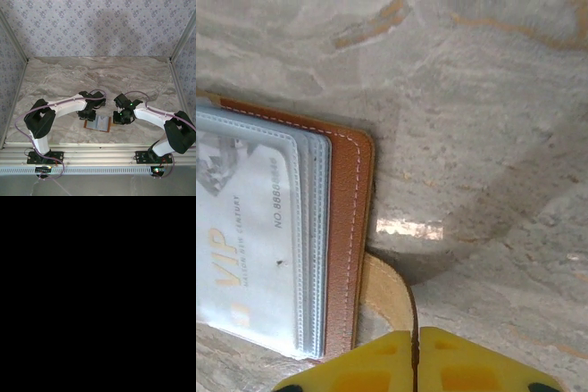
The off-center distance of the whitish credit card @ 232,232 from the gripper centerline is 6.4 centimeters left.
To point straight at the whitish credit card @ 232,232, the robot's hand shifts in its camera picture up.
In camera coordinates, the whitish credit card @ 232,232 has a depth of 12.3 centimeters.
